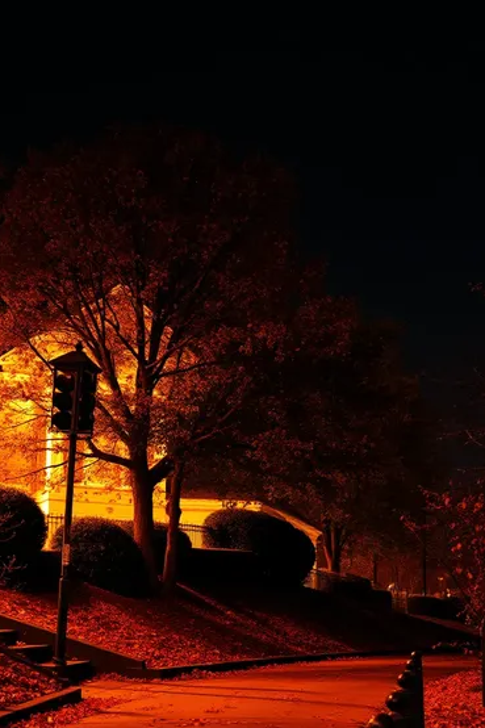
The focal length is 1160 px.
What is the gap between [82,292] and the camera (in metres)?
25.8

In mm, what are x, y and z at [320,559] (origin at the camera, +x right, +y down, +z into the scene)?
(3716, 9354, 55448)

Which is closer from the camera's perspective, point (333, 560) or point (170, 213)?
point (170, 213)

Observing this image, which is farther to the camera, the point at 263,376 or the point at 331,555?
the point at 331,555

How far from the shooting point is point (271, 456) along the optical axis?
87.6 ft

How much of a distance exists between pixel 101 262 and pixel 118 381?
14.2 feet

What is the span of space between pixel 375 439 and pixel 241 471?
153 inches

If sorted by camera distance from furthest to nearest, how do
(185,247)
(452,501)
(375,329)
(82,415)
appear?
(375,329), (185,247), (82,415), (452,501)

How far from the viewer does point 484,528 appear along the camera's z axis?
12.9m

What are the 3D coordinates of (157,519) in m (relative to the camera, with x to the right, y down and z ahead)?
(-2.59, 4.73, 35.09)

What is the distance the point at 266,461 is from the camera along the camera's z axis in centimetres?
2682

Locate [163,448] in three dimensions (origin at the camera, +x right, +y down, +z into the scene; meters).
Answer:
(-1.82, 1.95, 26.69)

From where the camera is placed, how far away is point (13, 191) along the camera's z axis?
25754 millimetres

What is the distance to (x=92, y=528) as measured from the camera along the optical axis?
1026 inches

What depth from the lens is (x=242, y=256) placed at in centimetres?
2601

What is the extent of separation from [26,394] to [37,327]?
5.03 ft

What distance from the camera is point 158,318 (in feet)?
86.2

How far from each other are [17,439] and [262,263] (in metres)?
6.86

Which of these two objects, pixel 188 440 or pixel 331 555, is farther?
pixel 331 555

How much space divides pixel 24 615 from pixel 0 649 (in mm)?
5267

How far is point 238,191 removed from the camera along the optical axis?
84.4ft

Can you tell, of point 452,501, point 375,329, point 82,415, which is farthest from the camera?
point 375,329

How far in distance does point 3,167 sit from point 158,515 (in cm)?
1277
